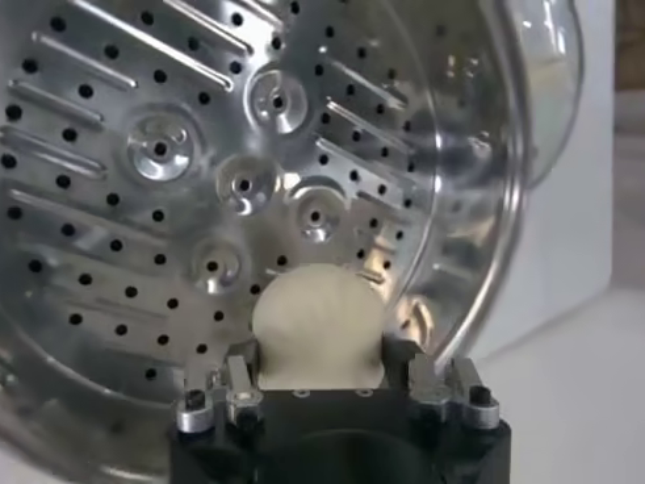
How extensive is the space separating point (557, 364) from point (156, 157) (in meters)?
0.569

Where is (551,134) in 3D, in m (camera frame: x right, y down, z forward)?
(0.291, -0.136, 0.565)

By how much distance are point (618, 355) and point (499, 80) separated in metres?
0.501

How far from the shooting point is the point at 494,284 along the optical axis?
26.9 centimetres

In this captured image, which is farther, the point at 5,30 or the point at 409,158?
the point at 409,158

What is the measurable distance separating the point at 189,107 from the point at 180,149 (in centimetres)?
2.3

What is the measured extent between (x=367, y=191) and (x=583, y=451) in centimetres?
39.5

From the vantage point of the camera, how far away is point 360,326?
0.222m

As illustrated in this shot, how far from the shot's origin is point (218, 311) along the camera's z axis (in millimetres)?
264

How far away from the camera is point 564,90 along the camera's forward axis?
0.556 meters

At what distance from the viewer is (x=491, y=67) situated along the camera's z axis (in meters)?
0.242

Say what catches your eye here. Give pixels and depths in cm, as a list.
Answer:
- perforated tray (195, 197): 24.3 cm
- bun (317, 325): 21.9 cm

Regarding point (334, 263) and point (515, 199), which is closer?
point (515, 199)

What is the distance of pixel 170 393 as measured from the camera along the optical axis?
0.859ft

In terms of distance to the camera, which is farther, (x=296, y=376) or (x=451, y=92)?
(x=451, y=92)

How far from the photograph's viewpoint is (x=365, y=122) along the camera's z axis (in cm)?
28.3

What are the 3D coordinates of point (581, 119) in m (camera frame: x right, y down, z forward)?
(0.339, -0.161, 0.583)

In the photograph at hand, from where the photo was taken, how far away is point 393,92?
0.946 ft
